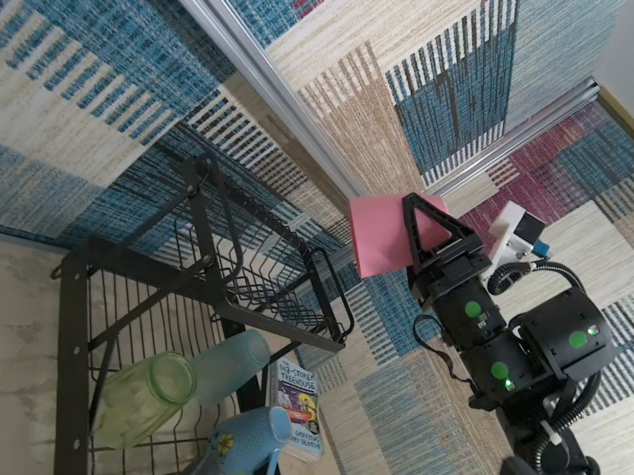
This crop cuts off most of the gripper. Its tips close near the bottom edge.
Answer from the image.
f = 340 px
How far does the hand have to reach forward to get level with the light-blue handled mug? Reply in plain English.
I'd say 27.4 centimeters.
How far do I need to slide sideways to line up with the light-blue handled mug? Reply in plain English.
About 15.7 centimeters to the left, I think.
